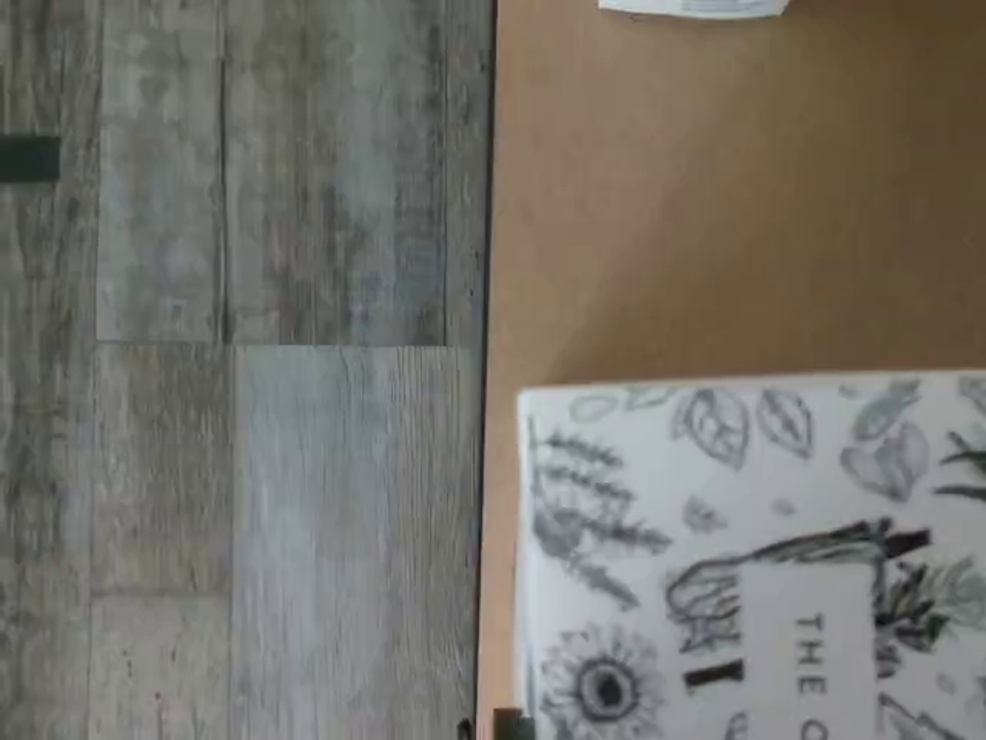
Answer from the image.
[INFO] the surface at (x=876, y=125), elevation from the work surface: 0.00 m
